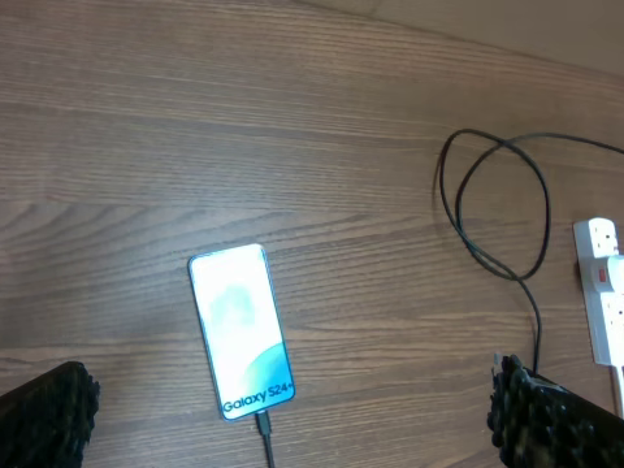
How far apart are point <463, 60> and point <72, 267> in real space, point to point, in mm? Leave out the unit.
555
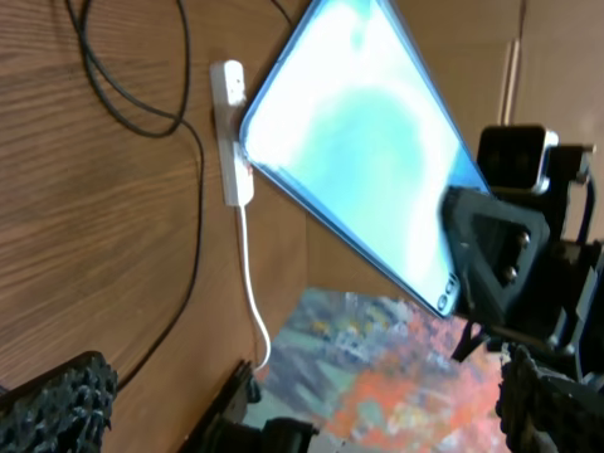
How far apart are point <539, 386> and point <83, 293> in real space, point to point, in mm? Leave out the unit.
388
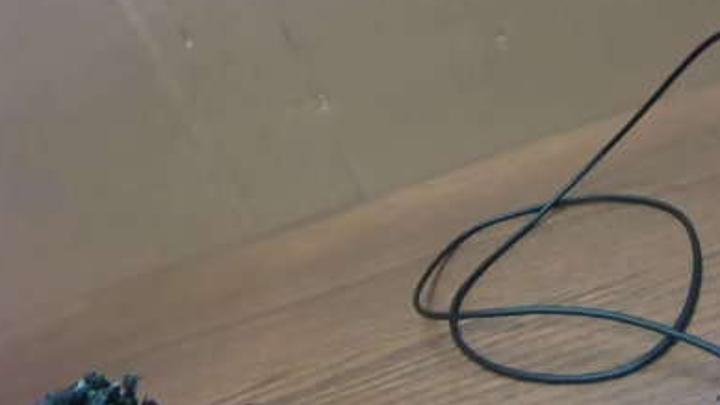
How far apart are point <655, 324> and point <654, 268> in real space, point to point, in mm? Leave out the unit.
70
